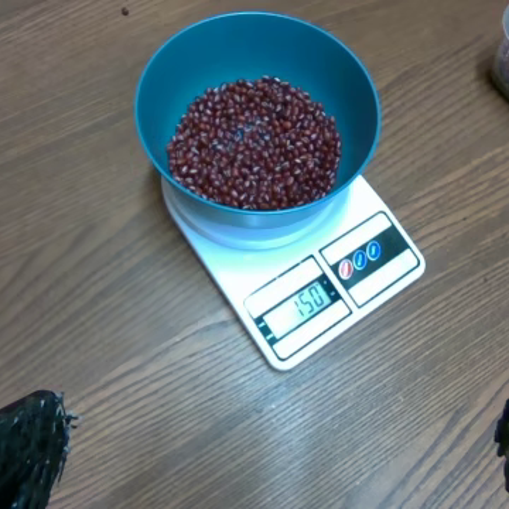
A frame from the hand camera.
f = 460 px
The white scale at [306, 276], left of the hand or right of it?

Right, judging by the image.

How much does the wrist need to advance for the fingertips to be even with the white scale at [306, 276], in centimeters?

24.2 cm forward.

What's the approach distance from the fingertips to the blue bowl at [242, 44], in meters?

It's 0.320 m.

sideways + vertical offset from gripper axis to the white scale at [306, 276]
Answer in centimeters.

The gripper should go 1.3 cm right and 9.8 cm down.

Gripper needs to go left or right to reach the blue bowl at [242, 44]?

Left, no doubt.

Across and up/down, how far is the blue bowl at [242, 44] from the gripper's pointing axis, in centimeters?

To center the blue bowl at [242, 44] on the tool axis, the gripper moves 3.7 cm left and 6.3 cm up.

